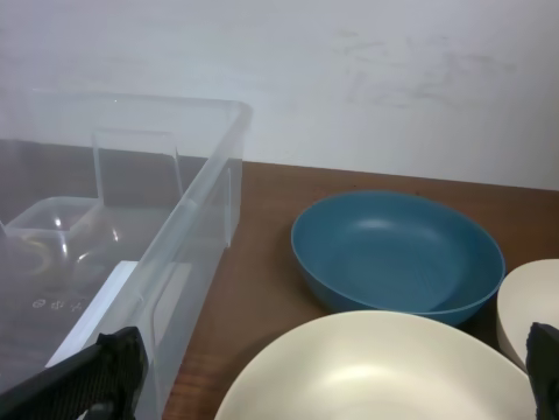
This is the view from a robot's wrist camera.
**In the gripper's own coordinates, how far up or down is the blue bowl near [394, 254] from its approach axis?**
Down 15.0 centimetres

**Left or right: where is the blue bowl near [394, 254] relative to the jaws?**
Right

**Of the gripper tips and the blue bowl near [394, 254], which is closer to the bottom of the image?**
The gripper tips

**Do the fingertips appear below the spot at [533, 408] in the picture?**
No

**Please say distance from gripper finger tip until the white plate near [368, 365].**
20.6 centimetres

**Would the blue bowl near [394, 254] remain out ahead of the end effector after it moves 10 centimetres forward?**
Yes

